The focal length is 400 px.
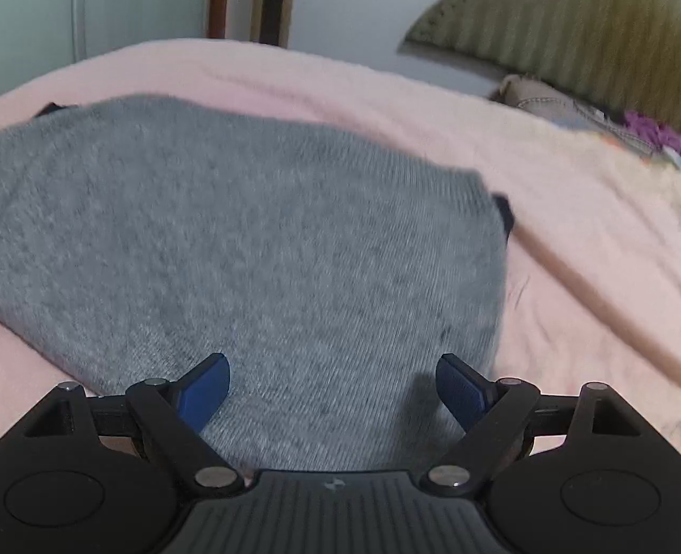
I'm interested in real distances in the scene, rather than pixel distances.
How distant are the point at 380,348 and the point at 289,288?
0.051m

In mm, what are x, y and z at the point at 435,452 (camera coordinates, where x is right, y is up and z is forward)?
(37, -68, 140)

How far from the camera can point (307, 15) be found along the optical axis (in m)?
1.229

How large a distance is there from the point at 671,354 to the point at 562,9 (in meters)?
1.338

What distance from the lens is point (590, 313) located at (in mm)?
223

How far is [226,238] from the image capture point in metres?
0.199

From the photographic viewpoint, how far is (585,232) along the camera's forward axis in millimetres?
296

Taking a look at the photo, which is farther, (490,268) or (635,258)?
(635,258)

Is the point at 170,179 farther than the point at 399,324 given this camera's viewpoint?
Yes

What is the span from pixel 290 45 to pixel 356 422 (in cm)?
150.9

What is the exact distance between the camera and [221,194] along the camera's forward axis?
0.731 feet

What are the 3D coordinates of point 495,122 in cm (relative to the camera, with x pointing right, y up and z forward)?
(22.6, 22.2, 51.3)

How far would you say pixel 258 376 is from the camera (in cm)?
15.6

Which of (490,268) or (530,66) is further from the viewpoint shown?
(530,66)

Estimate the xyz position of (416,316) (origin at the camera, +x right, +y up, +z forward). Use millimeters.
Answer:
(36, -18, 185)

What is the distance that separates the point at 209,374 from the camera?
11.4 cm

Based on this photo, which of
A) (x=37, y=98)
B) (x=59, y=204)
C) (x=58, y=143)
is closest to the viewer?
(x=59, y=204)

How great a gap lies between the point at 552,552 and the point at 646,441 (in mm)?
37

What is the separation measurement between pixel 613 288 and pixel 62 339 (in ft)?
1.081

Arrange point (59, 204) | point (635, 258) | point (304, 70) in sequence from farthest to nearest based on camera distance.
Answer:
point (304, 70) > point (635, 258) > point (59, 204)

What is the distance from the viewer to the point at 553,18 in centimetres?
99.0

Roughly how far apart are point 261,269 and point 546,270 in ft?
0.629

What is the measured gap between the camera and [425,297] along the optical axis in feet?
0.623
